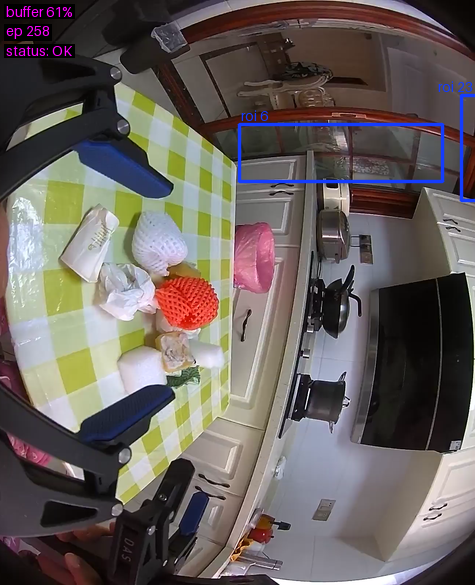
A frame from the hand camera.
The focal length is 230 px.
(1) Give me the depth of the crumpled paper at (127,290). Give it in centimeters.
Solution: 27.1
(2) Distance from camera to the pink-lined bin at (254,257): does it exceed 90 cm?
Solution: no
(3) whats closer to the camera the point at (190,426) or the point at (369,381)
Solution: point at (190,426)
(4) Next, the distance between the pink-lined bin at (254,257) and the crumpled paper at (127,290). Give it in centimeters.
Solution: 45.2
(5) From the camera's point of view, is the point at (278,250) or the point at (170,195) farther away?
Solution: point at (278,250)
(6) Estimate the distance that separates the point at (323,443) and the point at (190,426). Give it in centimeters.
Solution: 92.7
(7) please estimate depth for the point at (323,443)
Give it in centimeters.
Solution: 99.2
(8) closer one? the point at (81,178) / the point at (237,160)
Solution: point at (81,178)
